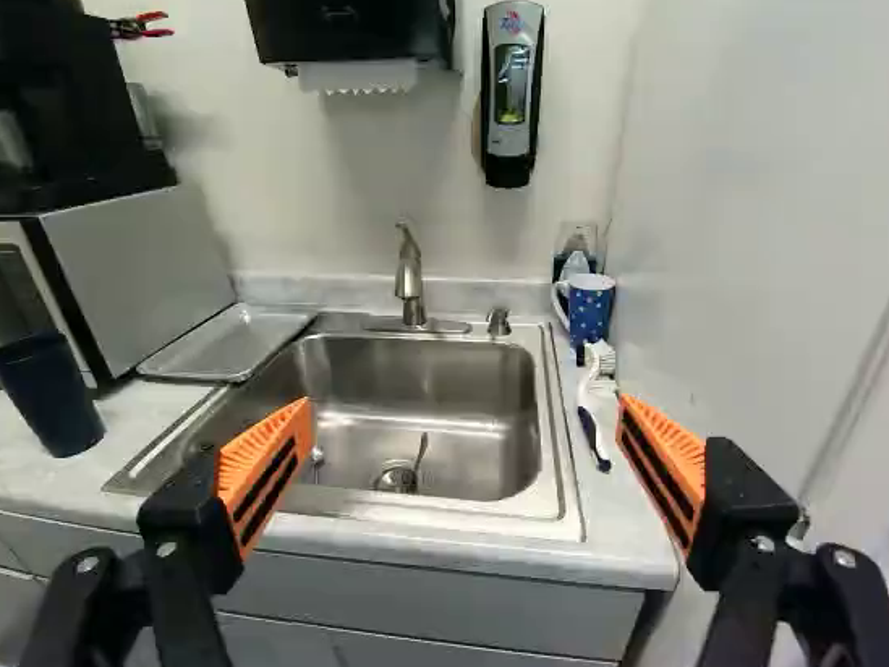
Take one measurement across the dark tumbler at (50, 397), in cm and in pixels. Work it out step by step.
Physical span ≈ 19.0 cm
Opposite edges: (21, 338), (79, 454)
Span in the image = √((79 - 21)² + (454 - 338)²) = 130 px
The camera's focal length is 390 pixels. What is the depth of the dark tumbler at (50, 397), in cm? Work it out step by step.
Depth = focal length × physical span / span in the image = 390 × 19.0 / 130 = 57.0 cm
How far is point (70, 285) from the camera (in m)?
0.60
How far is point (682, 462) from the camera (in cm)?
13.1
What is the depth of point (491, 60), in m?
0.67
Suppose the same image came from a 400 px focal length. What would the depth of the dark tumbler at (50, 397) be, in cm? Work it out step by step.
Depth = focal length × physical span / span in the image = 400 × 19.0 / 130 = 58.5 cm
